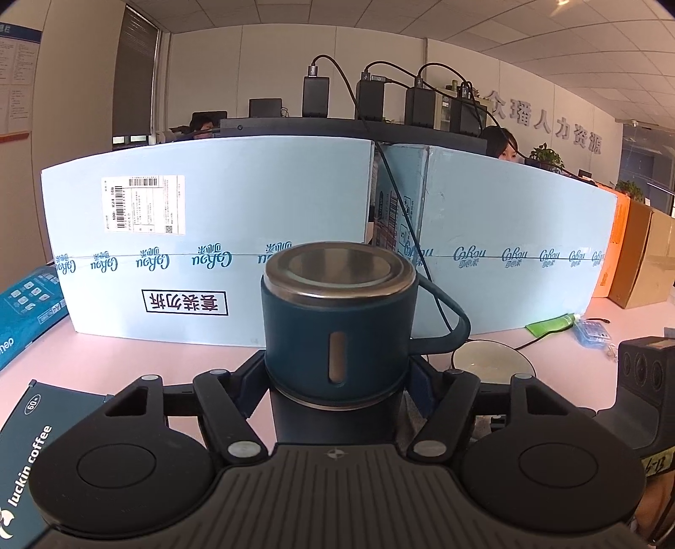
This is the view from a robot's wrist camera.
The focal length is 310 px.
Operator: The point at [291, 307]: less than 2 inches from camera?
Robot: no
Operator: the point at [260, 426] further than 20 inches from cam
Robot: no
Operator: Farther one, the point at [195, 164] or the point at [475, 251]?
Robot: the point at [475, 251]
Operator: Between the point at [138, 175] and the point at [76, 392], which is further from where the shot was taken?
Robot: the point at [138, 175]
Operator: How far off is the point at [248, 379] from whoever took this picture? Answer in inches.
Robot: approx. 4.3 inches
